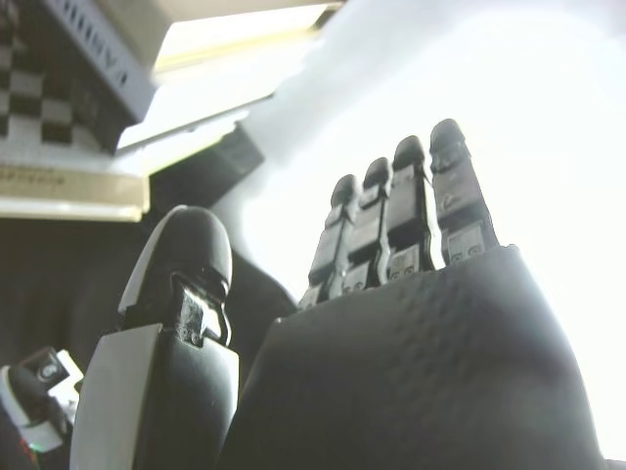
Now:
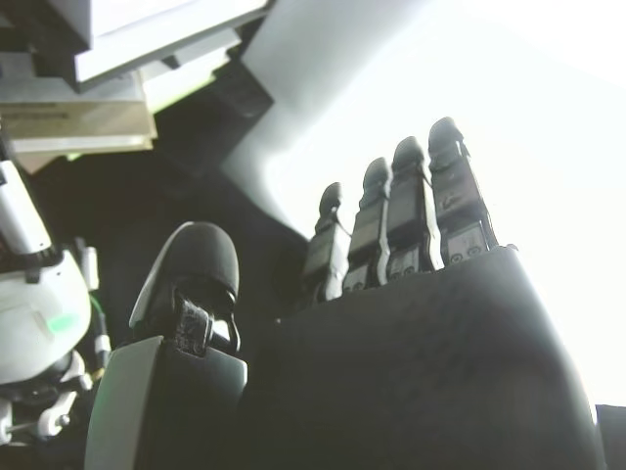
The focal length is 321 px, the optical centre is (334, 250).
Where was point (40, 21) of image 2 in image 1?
[100, 97]
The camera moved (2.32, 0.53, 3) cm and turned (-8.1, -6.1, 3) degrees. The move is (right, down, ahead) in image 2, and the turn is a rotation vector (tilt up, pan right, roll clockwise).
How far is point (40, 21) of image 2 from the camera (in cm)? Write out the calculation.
Match in image 1: (100, 97)
Lens distortion: too large to triangulate
Depth ≈ 14.7 cm
